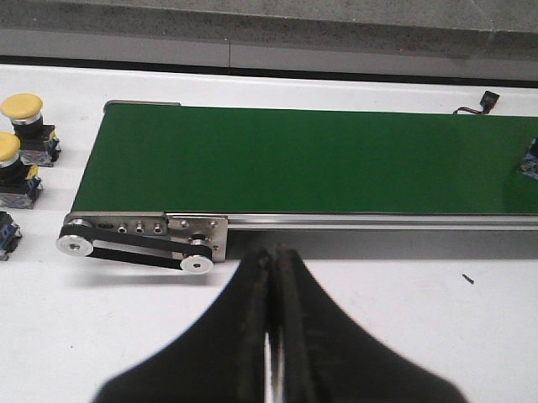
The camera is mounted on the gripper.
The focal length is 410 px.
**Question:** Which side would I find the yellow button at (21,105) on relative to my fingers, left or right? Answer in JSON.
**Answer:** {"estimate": "left"}

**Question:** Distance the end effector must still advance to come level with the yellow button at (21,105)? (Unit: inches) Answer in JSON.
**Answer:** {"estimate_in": 12.8}

